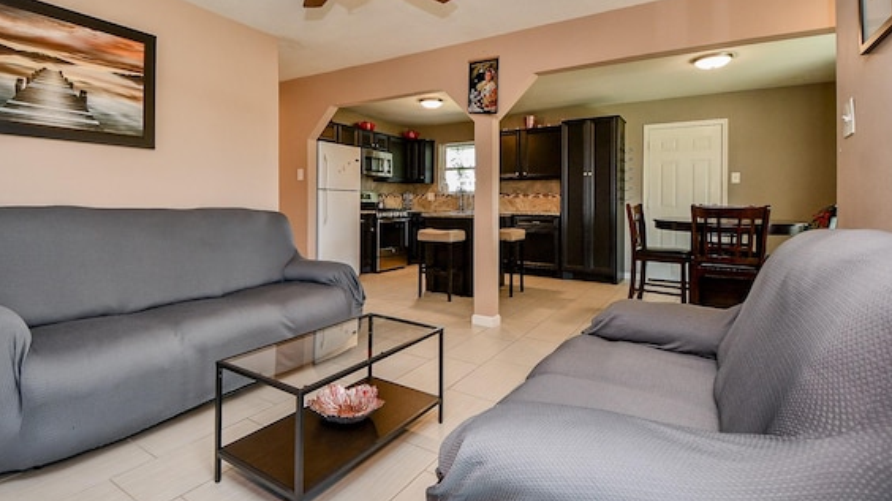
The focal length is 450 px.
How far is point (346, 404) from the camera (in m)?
1.809
